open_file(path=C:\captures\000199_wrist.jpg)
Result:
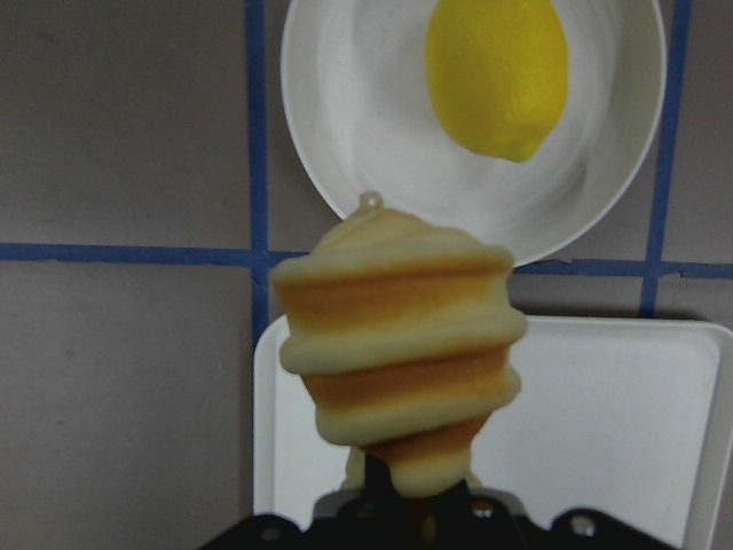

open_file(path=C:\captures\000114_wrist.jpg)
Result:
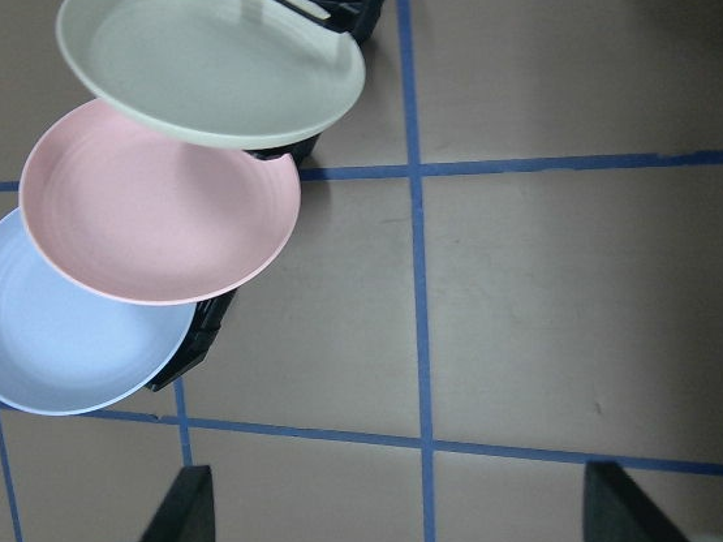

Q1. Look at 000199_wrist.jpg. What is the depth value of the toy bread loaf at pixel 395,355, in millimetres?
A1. 123 mm

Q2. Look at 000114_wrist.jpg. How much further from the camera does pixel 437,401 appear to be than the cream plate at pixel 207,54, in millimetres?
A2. 109 mm

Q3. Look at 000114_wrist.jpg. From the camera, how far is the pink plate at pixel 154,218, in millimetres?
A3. 456 mm

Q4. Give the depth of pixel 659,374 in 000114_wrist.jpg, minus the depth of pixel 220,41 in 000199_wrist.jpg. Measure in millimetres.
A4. 186 mm

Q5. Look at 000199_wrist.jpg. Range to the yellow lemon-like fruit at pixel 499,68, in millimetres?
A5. 233 mm

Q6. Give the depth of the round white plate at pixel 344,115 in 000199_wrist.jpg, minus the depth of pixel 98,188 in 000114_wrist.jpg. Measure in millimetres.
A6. -163 mm

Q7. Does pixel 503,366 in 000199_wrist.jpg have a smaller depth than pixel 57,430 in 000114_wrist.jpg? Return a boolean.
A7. True

